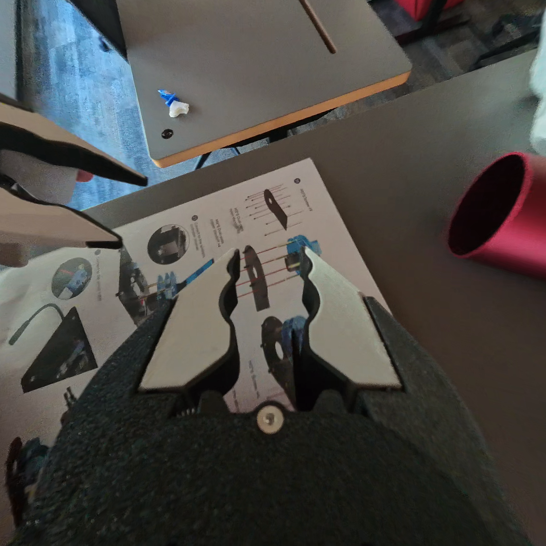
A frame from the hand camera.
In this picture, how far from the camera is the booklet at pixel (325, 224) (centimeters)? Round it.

Roughly 17 cm from the viewpoint.

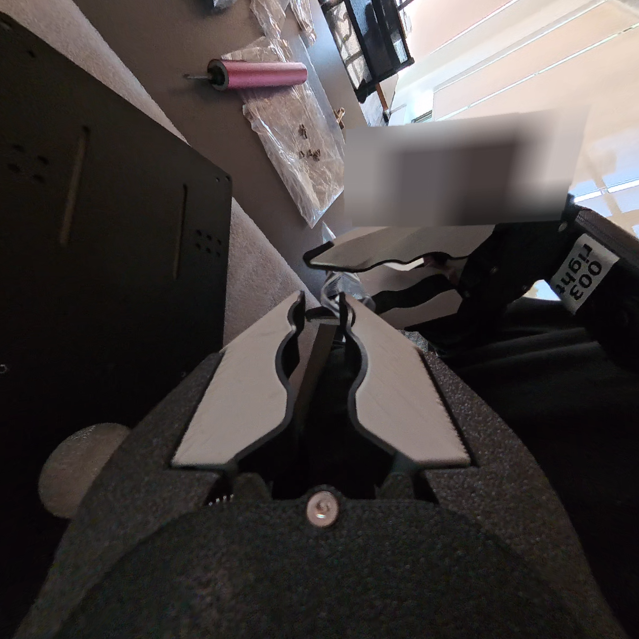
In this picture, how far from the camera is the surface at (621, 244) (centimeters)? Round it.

Roughly 15 cm from the viewpoint.

